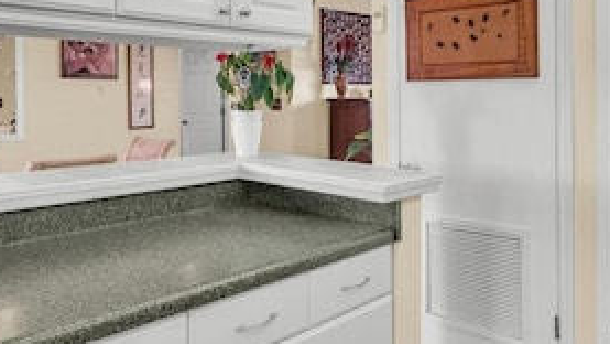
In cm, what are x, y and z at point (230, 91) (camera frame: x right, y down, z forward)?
(-29, -31, 214)

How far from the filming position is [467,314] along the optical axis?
8.99 feet

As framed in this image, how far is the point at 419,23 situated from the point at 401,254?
1.31 metres

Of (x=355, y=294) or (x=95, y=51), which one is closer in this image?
(x=355, y=294)

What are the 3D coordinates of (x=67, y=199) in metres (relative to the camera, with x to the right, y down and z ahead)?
(-0.68, 0.08, 1.60)

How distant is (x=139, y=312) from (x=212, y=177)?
936mm

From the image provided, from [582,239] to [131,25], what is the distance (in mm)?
1908

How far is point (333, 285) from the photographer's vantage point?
1576mm

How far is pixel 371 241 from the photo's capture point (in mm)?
1687

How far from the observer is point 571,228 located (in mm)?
2426

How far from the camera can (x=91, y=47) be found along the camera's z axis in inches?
206

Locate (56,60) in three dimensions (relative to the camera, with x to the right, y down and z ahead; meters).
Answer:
(-2.30, -1.02, 5.01)

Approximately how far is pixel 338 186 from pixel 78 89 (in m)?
4.19

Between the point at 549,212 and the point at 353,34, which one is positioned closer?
the point at 549,212

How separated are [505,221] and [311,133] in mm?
4000

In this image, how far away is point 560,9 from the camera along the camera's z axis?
91.3 inches

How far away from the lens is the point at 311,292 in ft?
4.95

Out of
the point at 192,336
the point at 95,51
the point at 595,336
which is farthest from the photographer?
the point at 95,51

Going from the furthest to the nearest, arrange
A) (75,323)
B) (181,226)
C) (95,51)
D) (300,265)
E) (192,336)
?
(95,51) → (181,226) → (300,265) → (192,336) → (75,323)

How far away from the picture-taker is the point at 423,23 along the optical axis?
2.68m

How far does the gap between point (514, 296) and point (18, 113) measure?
417 cm

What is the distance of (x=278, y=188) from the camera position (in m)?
2.06
